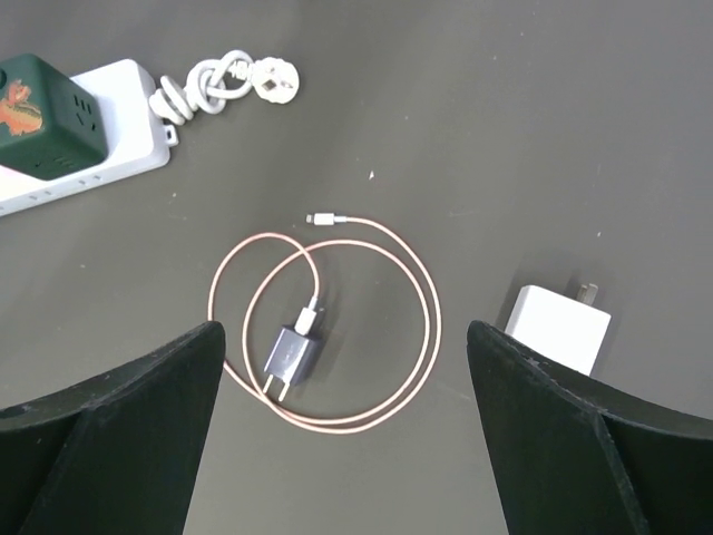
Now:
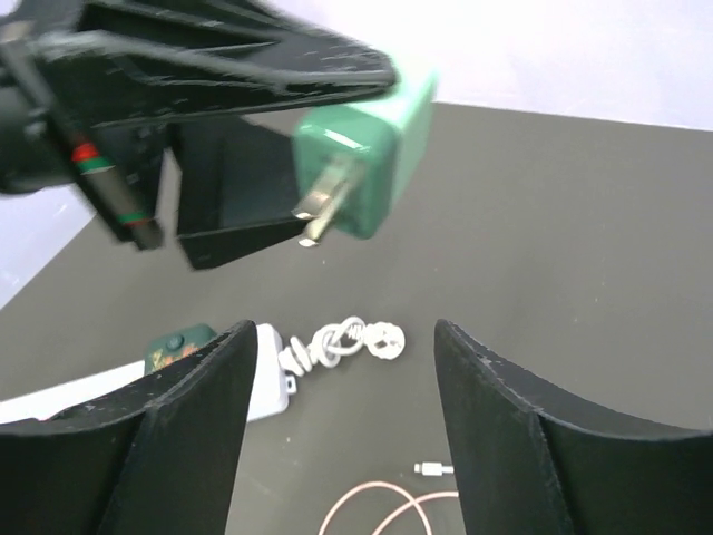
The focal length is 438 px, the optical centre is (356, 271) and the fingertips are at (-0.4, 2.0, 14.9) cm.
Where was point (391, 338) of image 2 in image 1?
[281, 77]
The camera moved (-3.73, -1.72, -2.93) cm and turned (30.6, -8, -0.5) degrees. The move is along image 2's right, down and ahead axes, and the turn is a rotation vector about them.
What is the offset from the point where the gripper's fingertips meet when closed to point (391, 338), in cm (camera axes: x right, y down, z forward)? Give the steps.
Match in image 1: (281, 77)
Lens distortion: small
With the camera's turn undone = (281, 77) rotated by (-30.6, 8, 0.5) degrees = (348, 323)
Parallax in x = 348 - 391 = -43 px
Pixels from centre = 348 - 356 = -8 px
Depth = (focal length * move right - pixels from centre * move ahead) / parallax = (438 * (-3.73) - (-8) * (-2.93)) / (-43) = (-1633.74 - 23.44) / (-43) = -1657.18 / (-43) = 38.5 cm
Right of the camera = (x - centre x) * depth / focal length = (391 - 356) * 38.5 / 438 = 3.1 cm
Down from the camera = (y - centre y) * depth / focal length = (338 - 271) * 38.5 / 438 = 5.9 cm
From the fingertips = (right, down, depth) - fingertips = (3.1, 5.9, 38.5) - (-0.4, 2.0, 14.9) = (3.5, 3.9, 23.6) cm
Is that point where the fingertips would close? no
